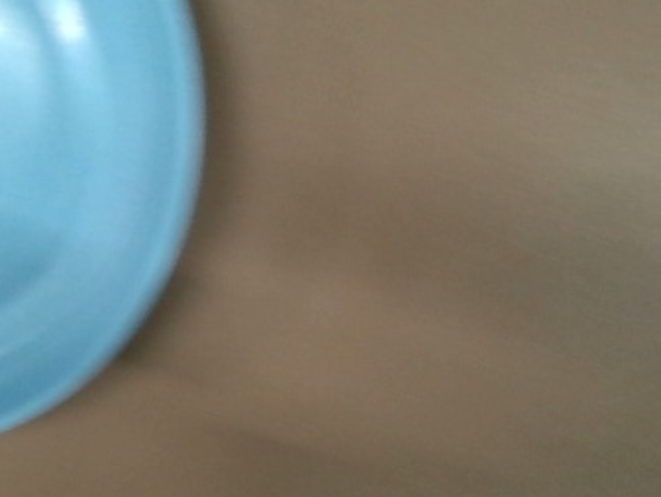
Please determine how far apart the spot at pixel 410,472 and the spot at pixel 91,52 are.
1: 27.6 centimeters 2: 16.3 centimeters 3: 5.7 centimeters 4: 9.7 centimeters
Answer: 2
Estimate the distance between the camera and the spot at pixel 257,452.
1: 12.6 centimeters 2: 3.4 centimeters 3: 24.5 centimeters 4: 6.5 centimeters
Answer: 3
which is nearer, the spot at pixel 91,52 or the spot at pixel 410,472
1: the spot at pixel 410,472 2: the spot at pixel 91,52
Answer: 2
